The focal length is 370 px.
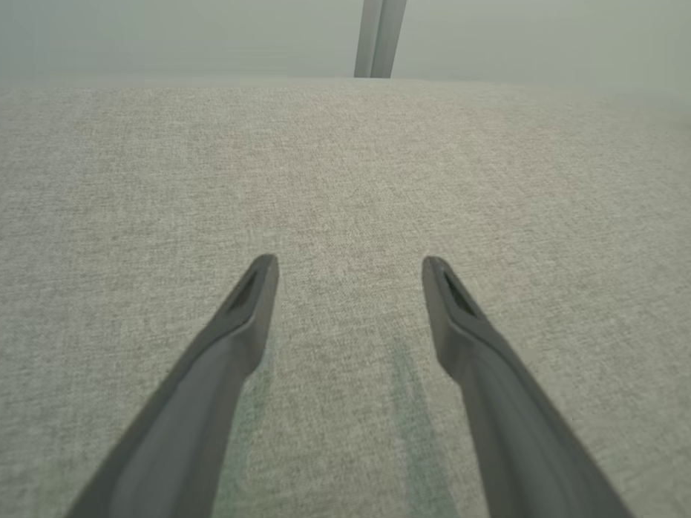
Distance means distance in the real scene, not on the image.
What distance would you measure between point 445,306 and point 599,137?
0.912 feet

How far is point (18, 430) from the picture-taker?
93mm

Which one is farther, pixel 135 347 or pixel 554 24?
pixel 554 24

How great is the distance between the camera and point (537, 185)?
0.210m

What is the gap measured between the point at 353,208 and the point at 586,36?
803mm

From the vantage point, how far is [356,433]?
0.351ft

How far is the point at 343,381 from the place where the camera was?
0.116 meters

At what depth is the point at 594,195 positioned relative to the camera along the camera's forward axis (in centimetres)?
21.2

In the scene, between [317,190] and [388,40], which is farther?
[388,40]

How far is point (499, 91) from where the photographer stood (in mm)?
340

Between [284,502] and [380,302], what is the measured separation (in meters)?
0.071

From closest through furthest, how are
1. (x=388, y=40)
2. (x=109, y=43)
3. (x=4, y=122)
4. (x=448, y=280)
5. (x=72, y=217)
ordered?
(x=448, y=280) < (x=72, y=217) < (x=4, y=122) < (x=109, y=43) < (x=388, y=40)

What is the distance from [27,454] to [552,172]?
27.2 cm

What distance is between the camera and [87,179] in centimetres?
16.3

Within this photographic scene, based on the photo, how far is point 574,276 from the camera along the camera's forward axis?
0.533 feet

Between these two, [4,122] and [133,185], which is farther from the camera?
[4,122]

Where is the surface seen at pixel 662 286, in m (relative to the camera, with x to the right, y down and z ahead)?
(0.148, 0.013, 0.168)

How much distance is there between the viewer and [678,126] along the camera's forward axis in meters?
0.340

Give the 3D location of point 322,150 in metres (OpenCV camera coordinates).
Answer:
(-0.013, -0.063, 0.207)

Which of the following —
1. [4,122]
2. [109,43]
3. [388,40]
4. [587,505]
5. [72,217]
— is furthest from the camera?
[388,40]

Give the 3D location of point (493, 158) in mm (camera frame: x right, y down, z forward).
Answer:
(93, -63, 226)

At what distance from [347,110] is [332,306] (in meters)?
0.171

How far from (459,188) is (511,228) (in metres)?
0.035
